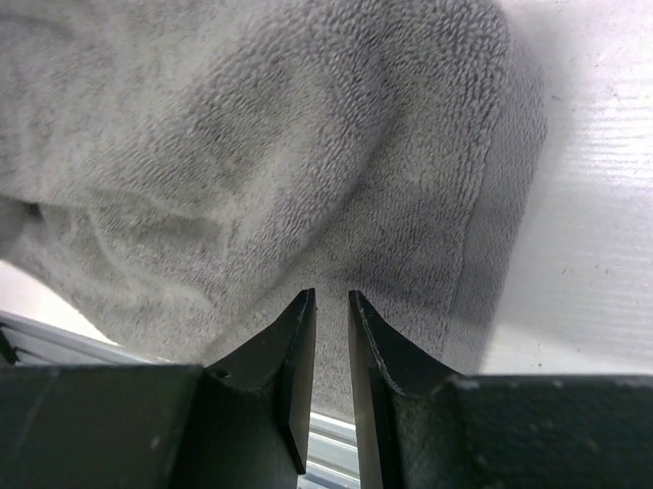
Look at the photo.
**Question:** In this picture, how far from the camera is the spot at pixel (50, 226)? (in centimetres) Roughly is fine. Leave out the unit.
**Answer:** 23

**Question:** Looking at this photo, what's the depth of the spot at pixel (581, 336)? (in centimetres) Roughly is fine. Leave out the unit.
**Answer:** 13

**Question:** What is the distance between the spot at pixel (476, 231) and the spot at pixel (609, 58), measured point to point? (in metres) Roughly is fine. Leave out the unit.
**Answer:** 0.06

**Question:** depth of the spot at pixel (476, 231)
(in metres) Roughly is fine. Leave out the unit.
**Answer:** 0.13

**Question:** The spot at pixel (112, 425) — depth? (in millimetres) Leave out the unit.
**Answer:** 31

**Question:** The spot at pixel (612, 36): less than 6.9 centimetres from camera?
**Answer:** No.

